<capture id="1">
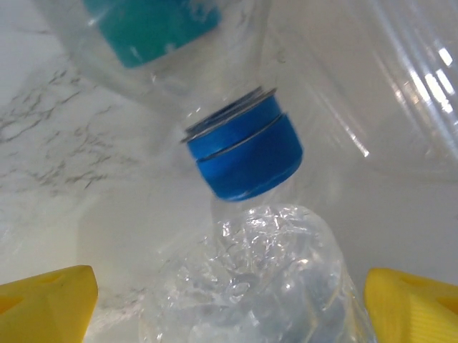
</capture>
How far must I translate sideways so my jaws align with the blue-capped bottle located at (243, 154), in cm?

right: 0.3

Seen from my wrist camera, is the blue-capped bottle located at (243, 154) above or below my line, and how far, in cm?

up: 4.6

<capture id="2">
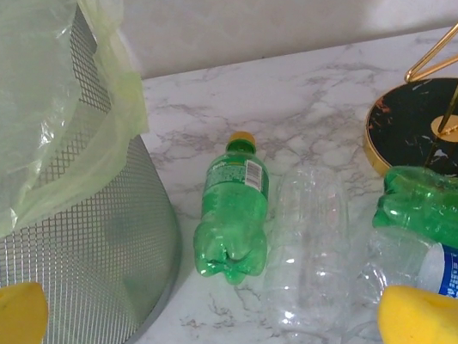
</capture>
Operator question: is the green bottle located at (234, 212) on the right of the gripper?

yes

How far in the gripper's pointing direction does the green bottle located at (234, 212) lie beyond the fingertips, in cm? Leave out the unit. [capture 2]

17.7

